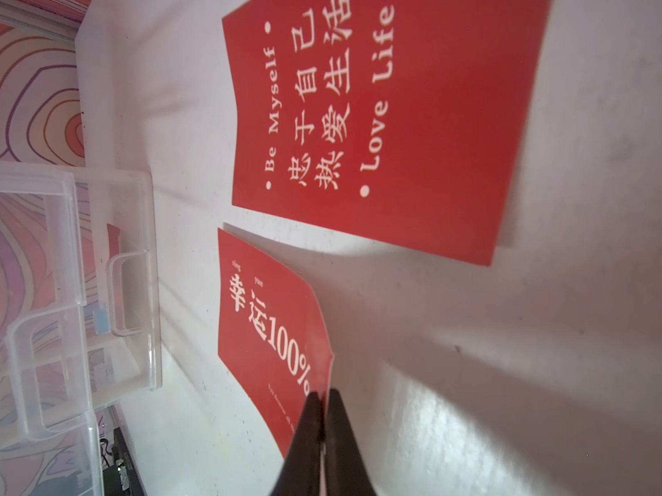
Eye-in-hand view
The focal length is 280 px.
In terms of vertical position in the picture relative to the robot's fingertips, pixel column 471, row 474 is further down.
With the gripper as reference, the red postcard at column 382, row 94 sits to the right.
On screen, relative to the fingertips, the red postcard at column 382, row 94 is higher.
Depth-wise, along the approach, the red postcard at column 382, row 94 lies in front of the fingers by 49 mm.
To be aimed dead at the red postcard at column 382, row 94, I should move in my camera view up.
